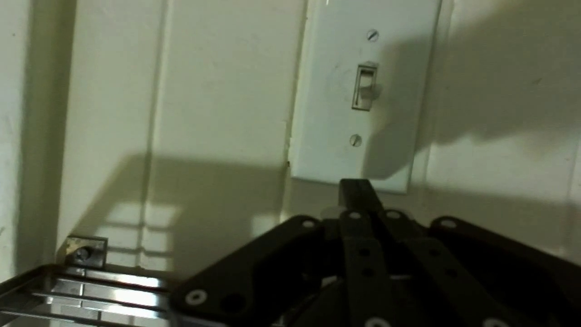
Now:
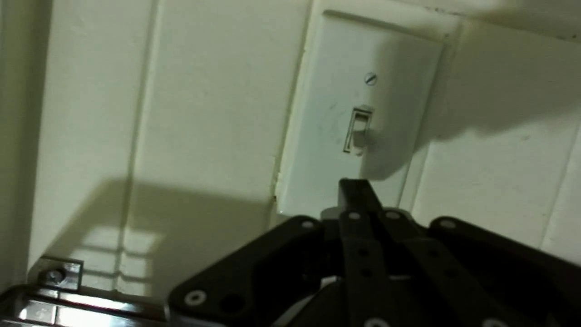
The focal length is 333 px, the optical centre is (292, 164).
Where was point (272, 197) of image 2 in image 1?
[286, 162]
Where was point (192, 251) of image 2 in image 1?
[211, 222]
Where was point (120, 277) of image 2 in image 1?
[142, 252]
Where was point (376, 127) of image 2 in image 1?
[382, 82]
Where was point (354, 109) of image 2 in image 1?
[359, 66]
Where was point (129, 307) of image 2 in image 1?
[151, 282]
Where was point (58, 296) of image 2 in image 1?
[84, 274]
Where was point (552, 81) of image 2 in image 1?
[557, 22]
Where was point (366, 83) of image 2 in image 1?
[369, 40]
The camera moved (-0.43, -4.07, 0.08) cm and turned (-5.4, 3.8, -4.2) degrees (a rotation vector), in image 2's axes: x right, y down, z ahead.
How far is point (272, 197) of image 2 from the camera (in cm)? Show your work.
Same point in image 1: (286, 162)
Lens distortion: small
Without the rotation = (286, 162) rotated by (5.4, -3.8, 4.2) degrees = (265, 129)
Disparity in y = 129 − 197 = -68 px
Pixels from centre = 129 − 164 = -35 px
Depth = (focal length × move down − pixels from centre × move ahead) / disparity = (333 × (-4.07) − (-35) × 0.08) / (-68) = (-1355.31 − (-2.8)) / (-68) = -1352.51 / (-68) = 19.9 cm
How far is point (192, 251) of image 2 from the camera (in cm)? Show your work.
Same point in image 1: (211, 222)
Lens distortion: small
Without the rotation = (211, 222) rotated by (5.4, -3.8, 4.2) degrees = (185, 184)
Disparity in y = 184 − 251 = -67 px
Pixels from centre = 184 − 164 = 20 px
Depth = (focal length × move down − pixels from centre × move ahead) / disparity = (333 × (-4.07) − 20 × 0.08) / (-67) = (-1355.31 − 1.6) / (-67) = -1356.91 / (-67) = 20.3 cm
